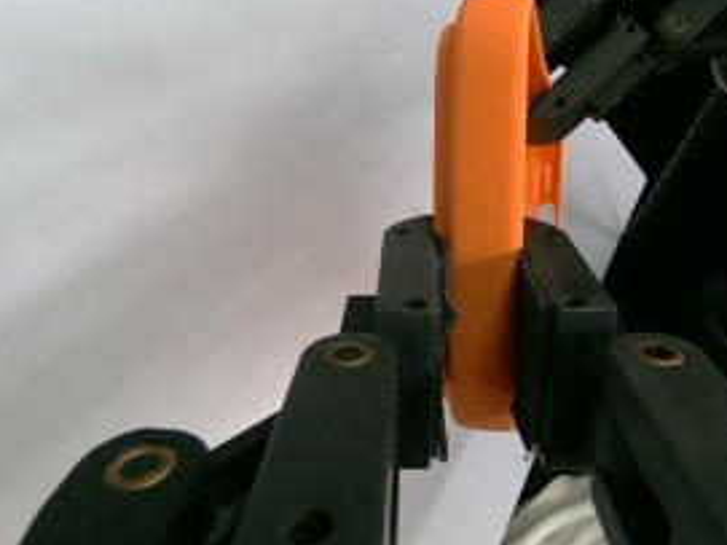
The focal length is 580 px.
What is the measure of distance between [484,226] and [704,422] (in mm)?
50

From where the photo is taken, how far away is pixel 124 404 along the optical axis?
172mm

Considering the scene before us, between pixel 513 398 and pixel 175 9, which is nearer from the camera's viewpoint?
pixel 513 398

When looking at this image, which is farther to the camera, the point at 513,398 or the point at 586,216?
the point at 586,216

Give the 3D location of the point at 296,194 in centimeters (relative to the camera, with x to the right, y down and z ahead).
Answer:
(-2.7, -3.2, 24.4)

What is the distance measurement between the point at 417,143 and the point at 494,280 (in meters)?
0.22

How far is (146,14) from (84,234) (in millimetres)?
101

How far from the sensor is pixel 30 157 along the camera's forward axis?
0.19 m

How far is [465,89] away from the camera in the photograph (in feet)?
0.32

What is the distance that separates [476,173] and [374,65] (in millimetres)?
237

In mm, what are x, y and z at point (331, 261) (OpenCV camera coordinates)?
(-12, -4, 240)

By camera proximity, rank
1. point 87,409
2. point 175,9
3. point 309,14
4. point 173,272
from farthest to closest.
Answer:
point 309,14 → point 175,9 → point 173,272 → point 87,409

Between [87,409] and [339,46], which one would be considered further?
[339,46]

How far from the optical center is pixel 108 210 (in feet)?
0.63

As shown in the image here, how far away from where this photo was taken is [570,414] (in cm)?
8.2

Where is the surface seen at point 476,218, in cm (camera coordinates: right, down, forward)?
(2.0, -0.9, 9.9)

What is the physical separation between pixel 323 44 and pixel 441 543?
0.24m

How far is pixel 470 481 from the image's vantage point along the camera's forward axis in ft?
0.78

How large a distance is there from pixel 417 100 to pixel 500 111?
9.55 inches

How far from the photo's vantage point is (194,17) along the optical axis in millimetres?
249

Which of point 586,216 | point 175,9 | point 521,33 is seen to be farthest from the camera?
point 586,216

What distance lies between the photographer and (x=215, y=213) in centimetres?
21.6

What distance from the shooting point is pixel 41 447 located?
15.7cm
